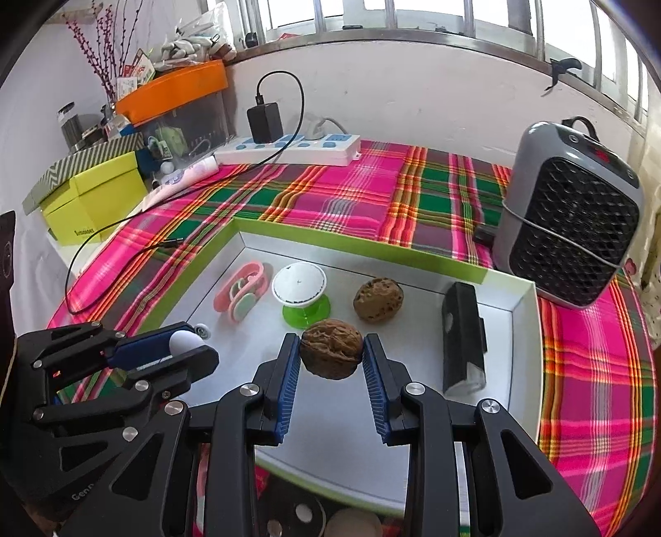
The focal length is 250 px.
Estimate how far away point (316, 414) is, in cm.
12.9
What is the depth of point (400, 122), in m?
0.40
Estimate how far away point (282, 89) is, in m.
0.43
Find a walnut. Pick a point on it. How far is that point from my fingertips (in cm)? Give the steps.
Where the fingertips would meet: at (330, 347), depth ≈ 12.9 cm
Walnut: at (331, 348), depth ≈ 10.8 cm
Ahead = object depth − fingertip depth = 10.8 − 12.9 = -2.1 cm
Right of the fingertips ≈ 0.0 cm
Down from the fingertips ≈ -0.5 cm
Distance = √(ahead² + right² + down²) = √((-2.1)² + 0.0² + (-0.5)²) = 2.2 cm
